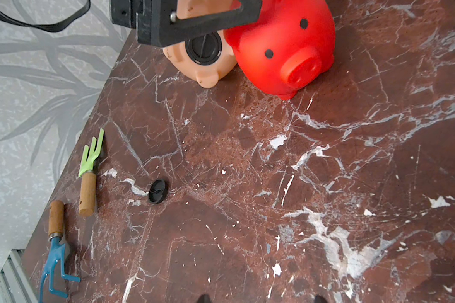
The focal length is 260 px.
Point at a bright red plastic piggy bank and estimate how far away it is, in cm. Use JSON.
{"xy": [284, 48], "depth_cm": 22.7}
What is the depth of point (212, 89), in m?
0.394
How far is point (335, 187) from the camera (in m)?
0.240
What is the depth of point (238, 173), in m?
0.310
